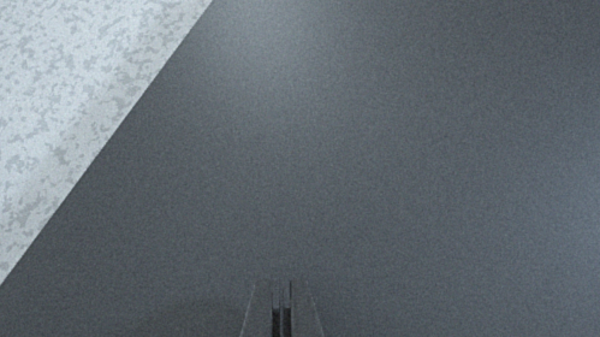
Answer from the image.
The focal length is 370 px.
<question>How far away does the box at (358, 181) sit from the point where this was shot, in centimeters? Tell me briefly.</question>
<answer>The range from the camera to the box at (358, 181) is 12.4 centimeters.</answer>
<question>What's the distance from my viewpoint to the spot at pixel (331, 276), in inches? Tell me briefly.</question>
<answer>The distance between the lens and the spot at pixel (331, 276) is 4.5 inches.</answer>
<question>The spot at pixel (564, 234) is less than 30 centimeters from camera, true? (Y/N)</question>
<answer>Y</answer>
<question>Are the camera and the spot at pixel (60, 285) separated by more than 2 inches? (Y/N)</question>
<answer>Y</answer>
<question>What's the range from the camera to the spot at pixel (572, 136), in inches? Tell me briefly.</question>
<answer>The spot at pixel (572, 136) is at a depth of 4.9 inches.</answer>
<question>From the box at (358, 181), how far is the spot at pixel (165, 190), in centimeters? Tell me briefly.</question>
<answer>The distance of the box at (358, 181) from the spot at pixel (165, 190) is about 6.8 centimeters.</answer>
